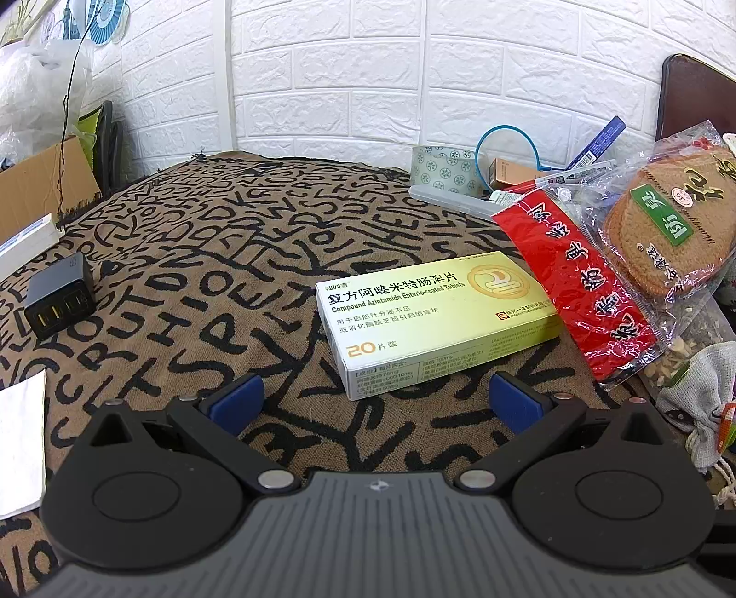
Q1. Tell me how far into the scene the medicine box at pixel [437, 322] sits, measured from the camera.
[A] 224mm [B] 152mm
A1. B

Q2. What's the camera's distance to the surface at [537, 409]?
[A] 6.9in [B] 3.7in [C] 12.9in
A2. B

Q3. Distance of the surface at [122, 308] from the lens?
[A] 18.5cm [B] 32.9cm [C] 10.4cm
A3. A

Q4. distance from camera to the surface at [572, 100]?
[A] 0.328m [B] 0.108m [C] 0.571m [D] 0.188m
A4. A

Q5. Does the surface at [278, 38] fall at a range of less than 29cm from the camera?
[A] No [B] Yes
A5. A

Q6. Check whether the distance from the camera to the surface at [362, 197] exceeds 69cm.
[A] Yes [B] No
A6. B

